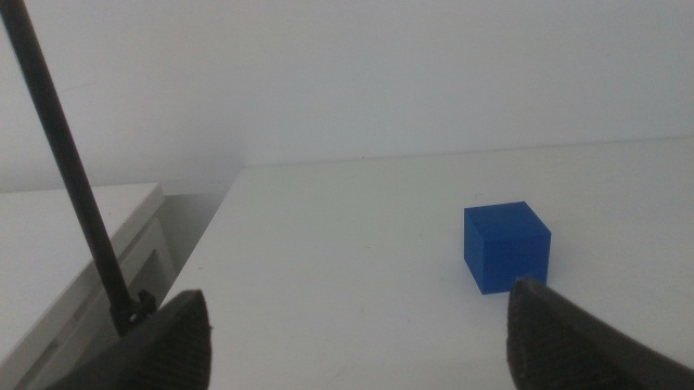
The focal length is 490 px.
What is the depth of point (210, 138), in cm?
65.0
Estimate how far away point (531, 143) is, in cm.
62.8
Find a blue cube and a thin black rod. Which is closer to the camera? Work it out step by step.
Blue cube: at (506, 248), depth: about 36.5 cm
Thin black rod: at (65, 163), depth: about 42.4 cm
Depths: 36.5 < 42.4
Answer: blue cube
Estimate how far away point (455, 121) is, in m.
0.62
